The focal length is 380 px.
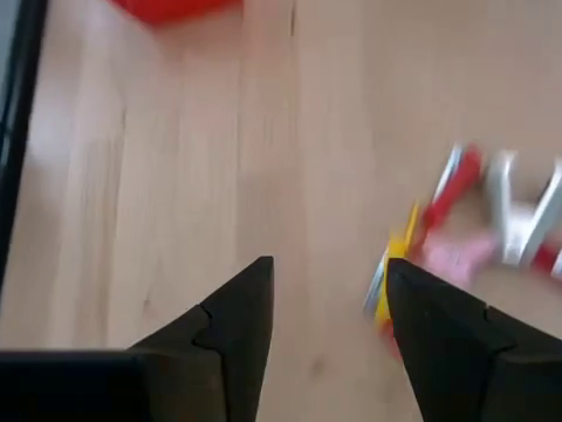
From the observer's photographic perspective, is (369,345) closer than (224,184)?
Yes

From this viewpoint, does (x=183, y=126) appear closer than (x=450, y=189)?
No

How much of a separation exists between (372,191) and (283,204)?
5.8 centimetres

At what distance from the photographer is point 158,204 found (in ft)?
0.91

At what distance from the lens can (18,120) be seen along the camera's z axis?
326mm

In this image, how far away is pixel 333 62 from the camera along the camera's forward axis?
27.2 centimetres

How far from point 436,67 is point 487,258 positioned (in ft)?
0.44

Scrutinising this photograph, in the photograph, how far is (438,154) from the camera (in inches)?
9.33

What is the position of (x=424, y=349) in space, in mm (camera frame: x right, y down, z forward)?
(31, 30, 81)

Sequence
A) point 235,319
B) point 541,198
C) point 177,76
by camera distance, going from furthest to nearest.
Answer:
point 177,76 → point 541,198 → point 235,319

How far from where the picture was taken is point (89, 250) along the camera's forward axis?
0.28 meters

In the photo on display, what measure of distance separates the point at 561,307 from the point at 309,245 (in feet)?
0.48

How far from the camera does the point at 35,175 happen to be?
0.31 metres

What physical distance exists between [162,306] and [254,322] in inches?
7.73

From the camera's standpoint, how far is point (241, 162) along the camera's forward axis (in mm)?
269

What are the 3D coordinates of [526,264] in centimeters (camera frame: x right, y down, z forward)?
(13.5, 2.9, 20.2)

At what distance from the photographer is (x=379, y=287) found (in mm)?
224

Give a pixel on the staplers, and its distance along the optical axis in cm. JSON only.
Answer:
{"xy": [458, 258], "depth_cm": 18.6}
